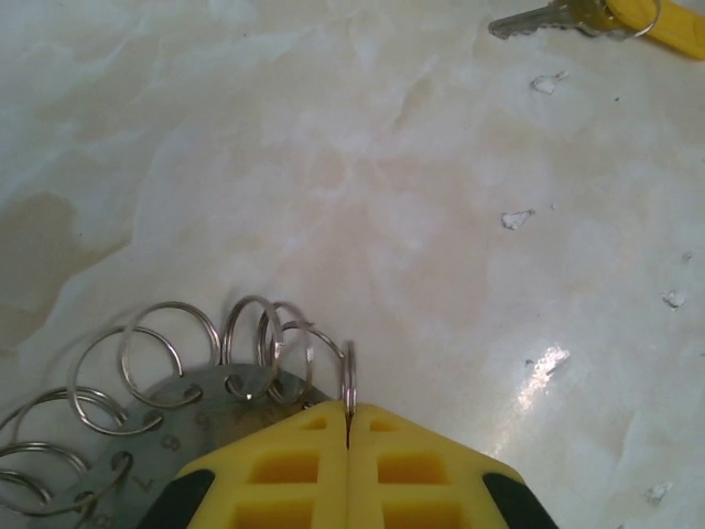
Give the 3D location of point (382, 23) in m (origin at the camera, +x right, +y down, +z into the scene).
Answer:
(0.012, -0.078, 0.137)

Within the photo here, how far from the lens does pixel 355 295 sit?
0.112 meters

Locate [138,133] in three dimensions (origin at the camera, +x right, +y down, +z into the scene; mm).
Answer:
(-55, -35, 114)

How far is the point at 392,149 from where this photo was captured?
12.6 cm

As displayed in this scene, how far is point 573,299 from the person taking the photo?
0.123m

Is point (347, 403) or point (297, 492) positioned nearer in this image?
point (297, 492)

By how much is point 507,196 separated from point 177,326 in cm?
9.8

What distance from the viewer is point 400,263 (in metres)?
0.117

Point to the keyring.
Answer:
(165, 432)

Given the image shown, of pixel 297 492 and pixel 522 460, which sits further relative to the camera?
pixel 522 460

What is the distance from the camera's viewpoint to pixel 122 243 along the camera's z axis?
0.347 feet

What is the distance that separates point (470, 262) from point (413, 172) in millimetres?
30

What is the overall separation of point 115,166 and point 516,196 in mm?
112

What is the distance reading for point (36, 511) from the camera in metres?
0.088

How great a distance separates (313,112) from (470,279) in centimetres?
6.5

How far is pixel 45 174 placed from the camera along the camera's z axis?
107 millimetres

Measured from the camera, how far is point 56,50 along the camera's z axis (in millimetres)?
116

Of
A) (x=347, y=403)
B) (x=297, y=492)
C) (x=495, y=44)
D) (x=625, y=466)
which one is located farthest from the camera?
(x=495, y=44)
